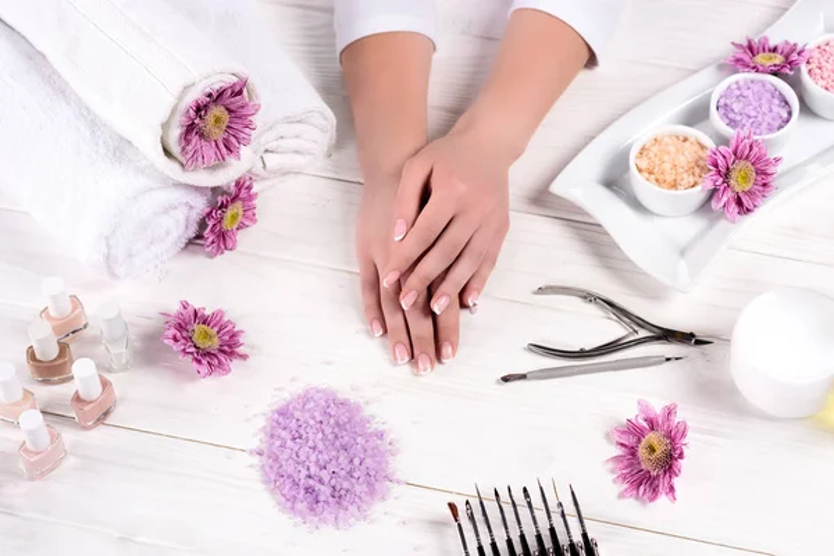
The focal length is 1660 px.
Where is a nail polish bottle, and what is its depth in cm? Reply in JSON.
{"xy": [39, 446], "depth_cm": 120.8}
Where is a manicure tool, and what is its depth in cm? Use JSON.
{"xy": [590, 369], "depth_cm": 127.9}
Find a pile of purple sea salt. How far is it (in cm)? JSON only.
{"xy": [325, 459], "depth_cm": 122.5}
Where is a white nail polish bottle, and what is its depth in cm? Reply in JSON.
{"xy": [116, 338], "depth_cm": 125.5}
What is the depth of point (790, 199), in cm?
138.1
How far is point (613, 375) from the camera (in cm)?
128.1
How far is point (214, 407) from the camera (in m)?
1.266
